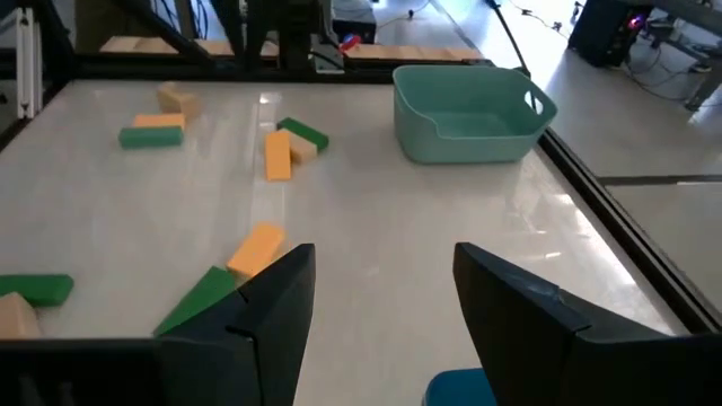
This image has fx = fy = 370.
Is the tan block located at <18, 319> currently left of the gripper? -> Yes
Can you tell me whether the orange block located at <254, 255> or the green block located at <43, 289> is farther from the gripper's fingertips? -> The green block
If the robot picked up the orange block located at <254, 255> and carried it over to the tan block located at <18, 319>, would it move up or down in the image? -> Down
